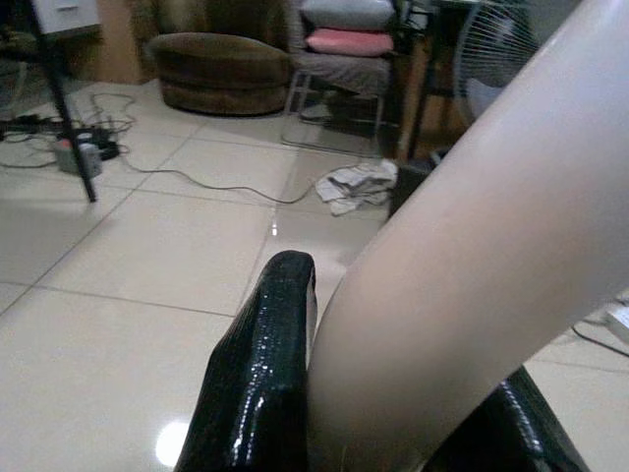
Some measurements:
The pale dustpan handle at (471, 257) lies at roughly 5.8cm from the camera.
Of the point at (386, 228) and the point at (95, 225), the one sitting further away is the point at (95, 225).
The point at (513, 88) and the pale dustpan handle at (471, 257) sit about 2.7cm from each other.
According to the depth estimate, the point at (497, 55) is 78.7cm from the camera.
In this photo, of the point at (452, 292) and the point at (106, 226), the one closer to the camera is the point at (452, 292).
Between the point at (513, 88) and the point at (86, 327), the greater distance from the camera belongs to the point at (86, 327).
